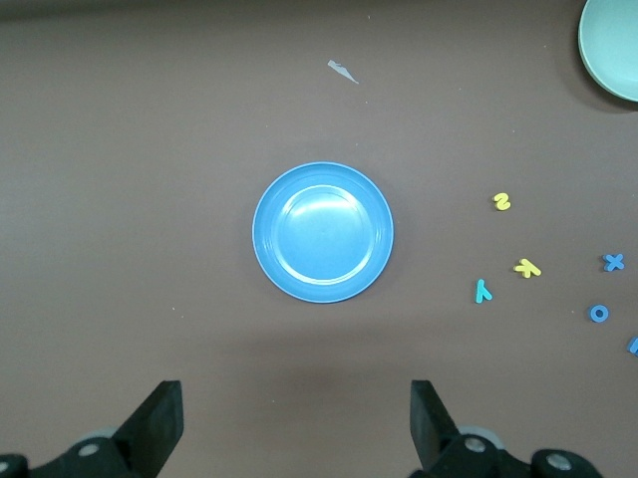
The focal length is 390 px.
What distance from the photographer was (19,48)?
0.579 meters

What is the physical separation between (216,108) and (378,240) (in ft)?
1.008

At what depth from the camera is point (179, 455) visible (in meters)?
0.575

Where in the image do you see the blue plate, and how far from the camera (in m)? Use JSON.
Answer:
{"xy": [324, 232], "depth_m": 0.556}

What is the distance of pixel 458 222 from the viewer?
1.835ft

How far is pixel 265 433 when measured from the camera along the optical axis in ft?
1.872

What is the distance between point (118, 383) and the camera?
1.895 feet

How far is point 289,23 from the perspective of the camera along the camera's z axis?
1.855ft

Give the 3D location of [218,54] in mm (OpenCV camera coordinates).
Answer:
(-153, -281, 569)

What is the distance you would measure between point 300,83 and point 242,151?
132 millimetres

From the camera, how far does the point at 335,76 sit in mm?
564

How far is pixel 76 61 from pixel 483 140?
0.618 m

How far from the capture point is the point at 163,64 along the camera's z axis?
572mm

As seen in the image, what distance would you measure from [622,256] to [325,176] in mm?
440

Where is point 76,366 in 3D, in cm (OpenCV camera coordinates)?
(-37.2, 18.7, 58.0)

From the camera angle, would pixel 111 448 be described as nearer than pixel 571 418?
Yes

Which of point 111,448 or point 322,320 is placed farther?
point 322,320
